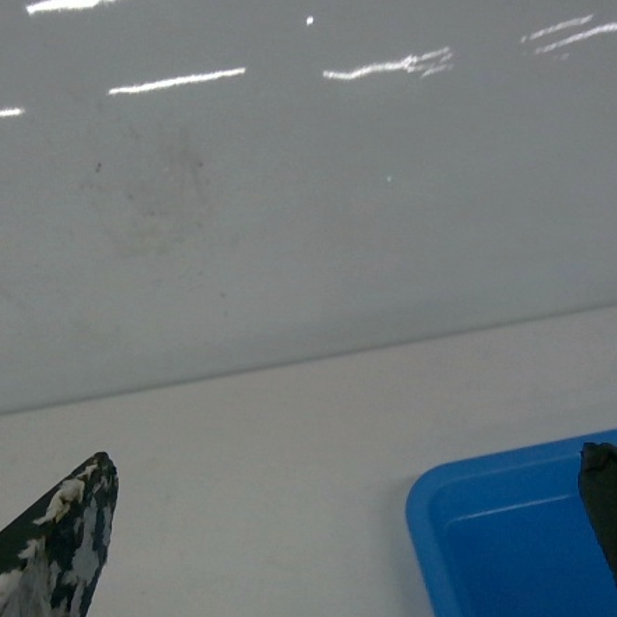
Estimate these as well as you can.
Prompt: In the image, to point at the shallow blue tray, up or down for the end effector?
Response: down

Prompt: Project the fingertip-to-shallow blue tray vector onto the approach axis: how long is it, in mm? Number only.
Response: 119

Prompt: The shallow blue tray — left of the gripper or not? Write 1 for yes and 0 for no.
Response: 0

